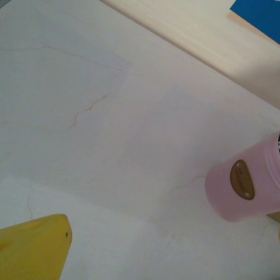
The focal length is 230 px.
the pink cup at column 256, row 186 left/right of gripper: Right.
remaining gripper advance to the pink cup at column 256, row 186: 0.180 m.
